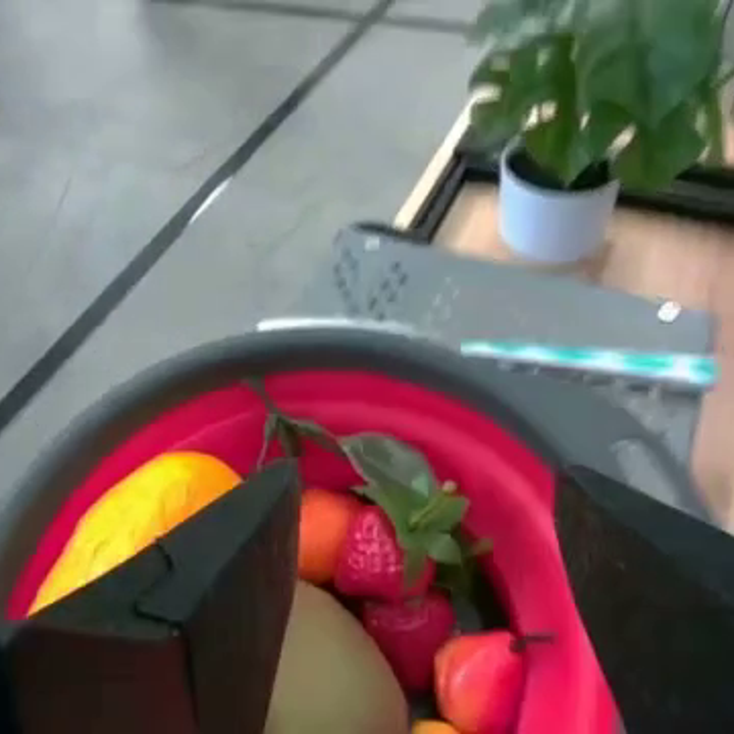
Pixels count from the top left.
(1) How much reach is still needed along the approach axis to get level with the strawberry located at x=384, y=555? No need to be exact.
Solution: About 9 centimetres.
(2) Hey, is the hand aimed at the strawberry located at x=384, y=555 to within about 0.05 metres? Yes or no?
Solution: No.
